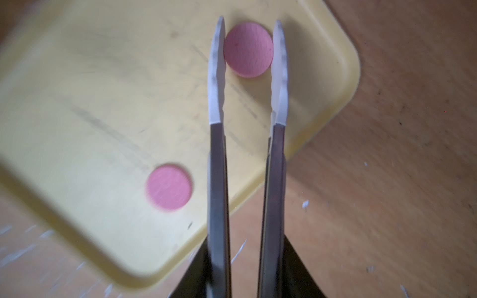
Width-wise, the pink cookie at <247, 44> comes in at 4.4 centimeters.
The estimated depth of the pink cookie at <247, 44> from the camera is 14.4 centimeters.
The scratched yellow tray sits 14.8 centimeters from the camera.
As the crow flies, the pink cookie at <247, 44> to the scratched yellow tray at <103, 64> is 12.9 centimeters.
